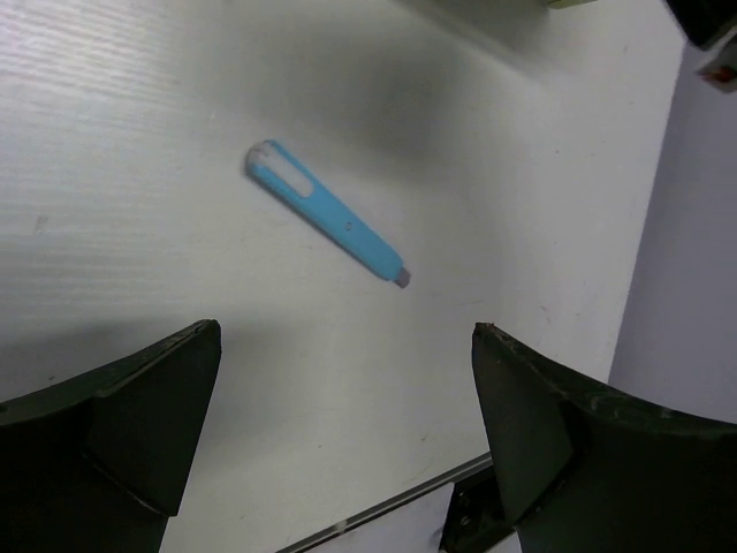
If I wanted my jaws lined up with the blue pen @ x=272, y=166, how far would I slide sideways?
Left 1.4 inches
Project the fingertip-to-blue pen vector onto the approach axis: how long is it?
About 3.7 inches
